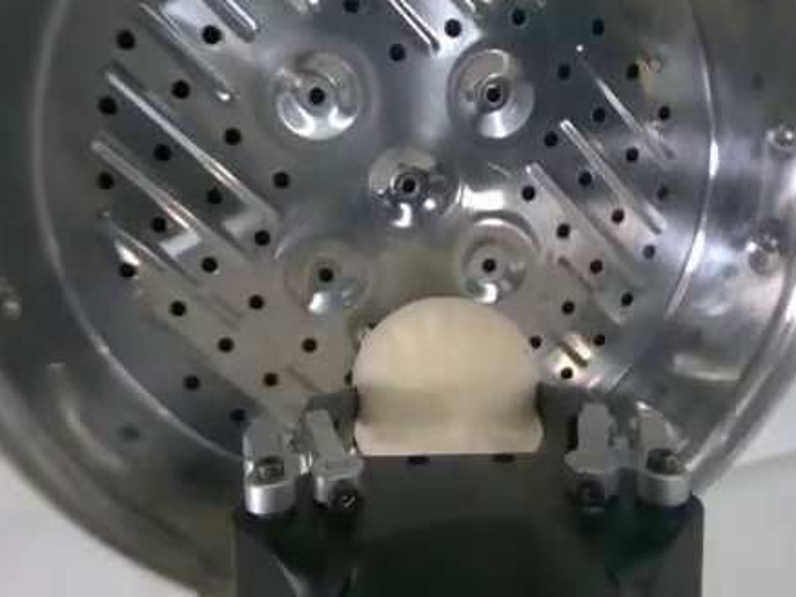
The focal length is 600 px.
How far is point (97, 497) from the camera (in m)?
0.19
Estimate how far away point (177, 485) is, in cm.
22.5
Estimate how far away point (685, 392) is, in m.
0.26
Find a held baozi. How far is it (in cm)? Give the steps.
Pixel: (447, 374)
Edges: (354, 375), (540, 375)
Apparent size = 540 - 354 = 186 px
Actual size ≈ 7.4 cm
Distance = focal length × actual size / apparent size = 600 × 7.4 / 186 = 23.9 cm
